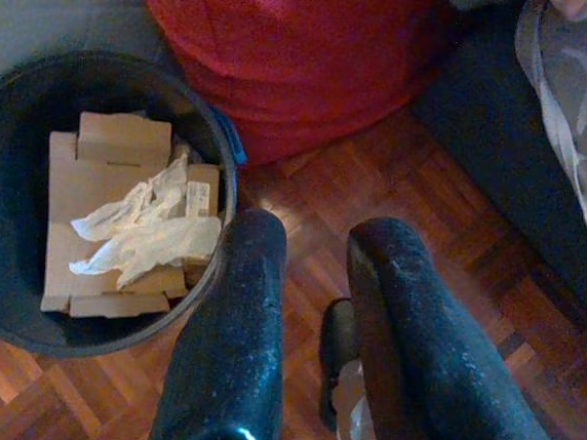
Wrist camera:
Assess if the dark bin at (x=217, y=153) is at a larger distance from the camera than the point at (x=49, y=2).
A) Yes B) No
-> A)
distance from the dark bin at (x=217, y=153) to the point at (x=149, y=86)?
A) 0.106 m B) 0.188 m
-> A)
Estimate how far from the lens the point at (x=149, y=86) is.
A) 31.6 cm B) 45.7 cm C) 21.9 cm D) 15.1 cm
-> B)
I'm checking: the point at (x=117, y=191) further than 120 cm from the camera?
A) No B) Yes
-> A)
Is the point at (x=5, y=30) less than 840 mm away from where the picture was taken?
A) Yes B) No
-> A)
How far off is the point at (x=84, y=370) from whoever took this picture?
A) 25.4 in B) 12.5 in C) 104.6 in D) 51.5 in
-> A)
